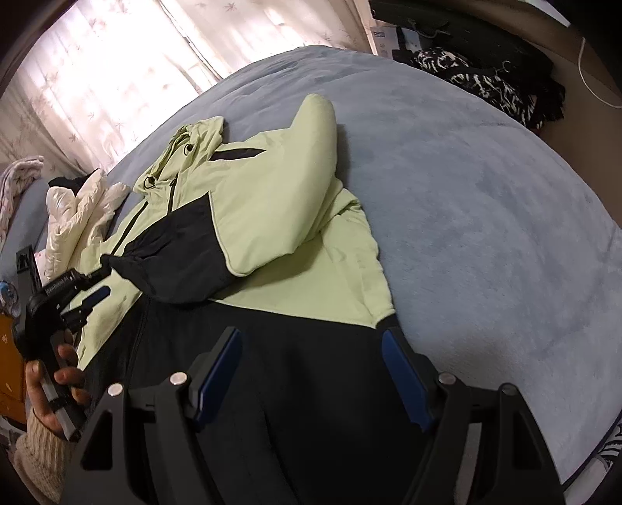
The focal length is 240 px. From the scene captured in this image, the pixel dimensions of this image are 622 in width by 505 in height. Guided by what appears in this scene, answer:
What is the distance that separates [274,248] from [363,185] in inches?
4.41

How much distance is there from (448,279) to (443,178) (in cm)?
11.2

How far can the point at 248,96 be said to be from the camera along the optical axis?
0.529 meters

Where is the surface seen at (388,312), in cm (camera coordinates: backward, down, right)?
(-14.4, 2.8, 4.8)

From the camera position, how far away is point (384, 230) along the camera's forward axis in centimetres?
18.8

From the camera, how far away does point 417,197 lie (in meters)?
0.193

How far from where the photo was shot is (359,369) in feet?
0.428

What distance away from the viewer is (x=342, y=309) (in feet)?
0.523

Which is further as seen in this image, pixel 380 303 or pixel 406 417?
pixel 380 303

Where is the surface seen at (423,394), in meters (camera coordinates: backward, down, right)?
(-0.065, 0.042, 0.037)

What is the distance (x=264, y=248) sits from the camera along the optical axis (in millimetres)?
189

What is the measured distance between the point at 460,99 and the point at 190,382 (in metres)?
0.460

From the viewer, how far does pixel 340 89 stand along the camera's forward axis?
37.2cm

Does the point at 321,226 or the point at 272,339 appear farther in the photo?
the point at 321,226

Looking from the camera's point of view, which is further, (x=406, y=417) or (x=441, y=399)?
(x=406, y=417)

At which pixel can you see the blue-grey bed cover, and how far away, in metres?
[486,194], 0.169 metres

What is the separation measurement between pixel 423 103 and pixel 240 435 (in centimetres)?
44.7

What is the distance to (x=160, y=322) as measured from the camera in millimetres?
228
